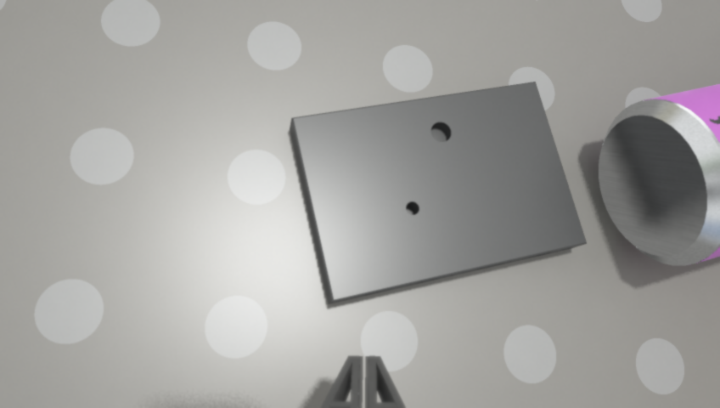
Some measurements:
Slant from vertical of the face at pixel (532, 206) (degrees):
90 degrees
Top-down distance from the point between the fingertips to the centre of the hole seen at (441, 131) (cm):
8.1cm
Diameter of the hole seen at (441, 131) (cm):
0.7cm
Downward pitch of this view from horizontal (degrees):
72 degrees
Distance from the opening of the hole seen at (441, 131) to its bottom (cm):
0.5cm
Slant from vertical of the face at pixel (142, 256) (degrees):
90 degrees
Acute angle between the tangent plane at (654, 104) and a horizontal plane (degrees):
70 degrees
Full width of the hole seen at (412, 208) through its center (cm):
0.4cm
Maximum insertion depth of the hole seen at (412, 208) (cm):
0.7cm
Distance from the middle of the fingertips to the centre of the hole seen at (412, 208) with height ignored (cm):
5.2cm
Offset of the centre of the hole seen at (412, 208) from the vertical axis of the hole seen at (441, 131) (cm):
2.8cm
